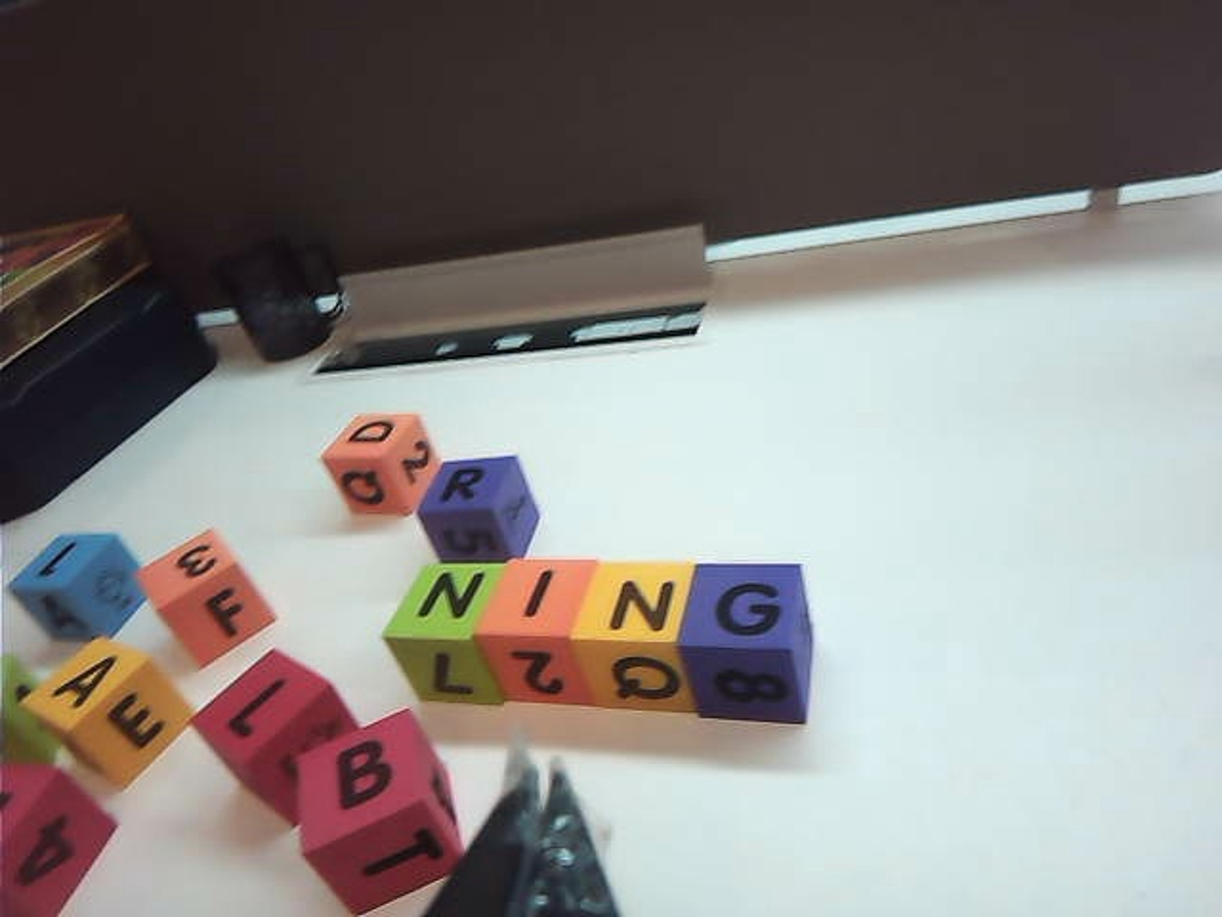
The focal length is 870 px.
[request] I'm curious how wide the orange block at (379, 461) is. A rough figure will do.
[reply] Maybe 7 cm.
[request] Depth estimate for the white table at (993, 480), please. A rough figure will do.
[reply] It's roughly 48 cm from the lens.
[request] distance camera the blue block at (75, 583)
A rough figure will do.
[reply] It's about 54 cm away.
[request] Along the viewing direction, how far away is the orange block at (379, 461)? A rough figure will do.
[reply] 57 cm from the camera.
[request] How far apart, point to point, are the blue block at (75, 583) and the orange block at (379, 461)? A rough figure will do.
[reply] Close to 20 cm.
